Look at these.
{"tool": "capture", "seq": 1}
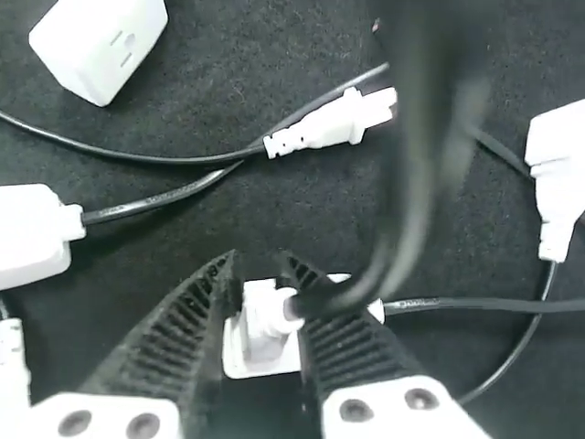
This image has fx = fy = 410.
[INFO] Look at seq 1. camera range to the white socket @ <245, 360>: 124 mm.
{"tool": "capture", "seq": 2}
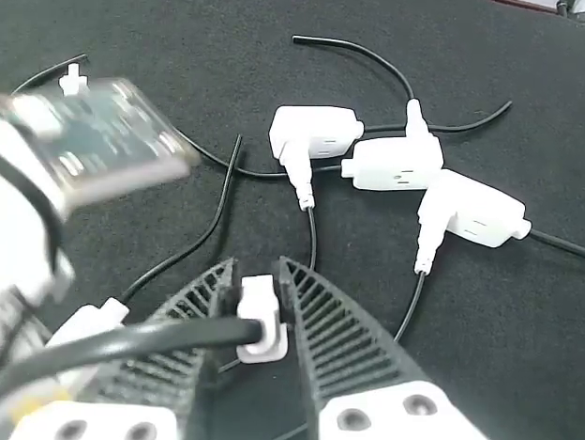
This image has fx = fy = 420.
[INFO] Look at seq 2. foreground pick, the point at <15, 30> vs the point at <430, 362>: The point at <430, 362>.
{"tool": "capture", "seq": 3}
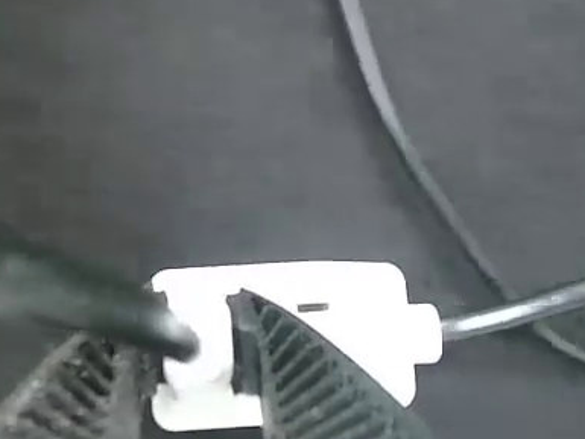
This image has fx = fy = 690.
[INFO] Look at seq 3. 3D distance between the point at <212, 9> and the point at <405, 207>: 58 mm.
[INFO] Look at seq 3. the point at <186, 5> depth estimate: 145 mm.
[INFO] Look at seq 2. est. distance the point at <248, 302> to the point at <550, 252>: 202 mm.
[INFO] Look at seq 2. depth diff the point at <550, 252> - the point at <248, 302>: 126 mm.
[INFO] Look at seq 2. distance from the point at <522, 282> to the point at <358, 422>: 191 mm.
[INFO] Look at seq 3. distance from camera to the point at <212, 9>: 145 mm.
